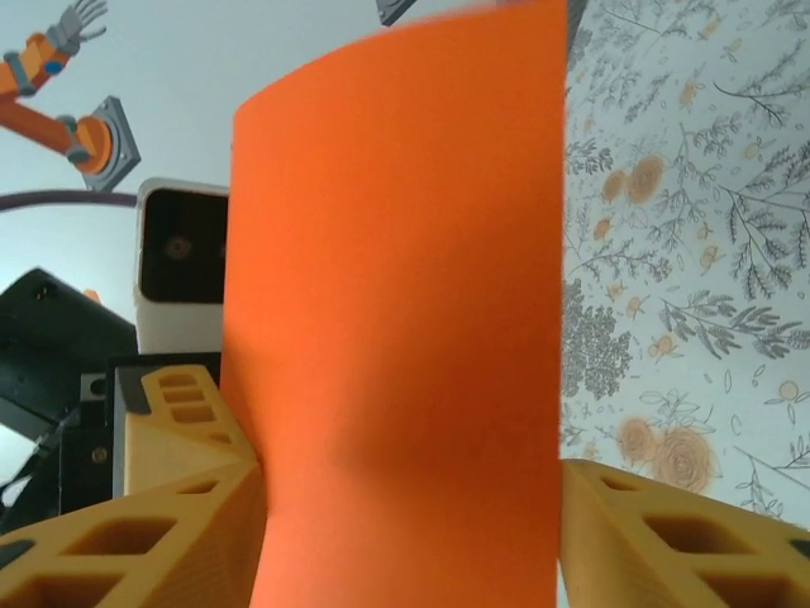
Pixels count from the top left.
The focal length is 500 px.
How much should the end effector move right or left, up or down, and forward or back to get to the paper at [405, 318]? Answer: Left: 1 mm, then up: 31 mm, then forward: 8 mm.
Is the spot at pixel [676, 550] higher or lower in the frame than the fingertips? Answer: Lower.
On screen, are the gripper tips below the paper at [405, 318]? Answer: Yes.
